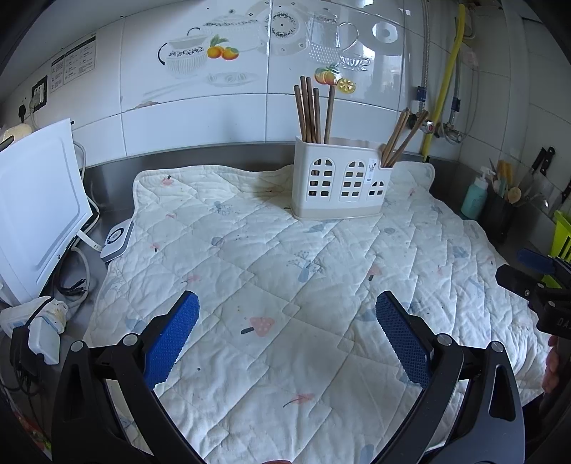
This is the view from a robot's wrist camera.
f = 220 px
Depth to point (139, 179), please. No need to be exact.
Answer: Approx. 393 mm
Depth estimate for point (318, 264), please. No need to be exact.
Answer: Approx. 308 mm
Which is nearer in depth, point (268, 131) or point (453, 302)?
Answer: Point (453, 302)
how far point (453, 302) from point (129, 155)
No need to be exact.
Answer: Approx. 684 mm
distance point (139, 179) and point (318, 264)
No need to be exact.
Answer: Approx. 408 mm
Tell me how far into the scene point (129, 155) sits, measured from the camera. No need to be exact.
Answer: Approx. 389 mm
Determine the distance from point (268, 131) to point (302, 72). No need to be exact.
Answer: Approx. 153 mm
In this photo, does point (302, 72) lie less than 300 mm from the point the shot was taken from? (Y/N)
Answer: N
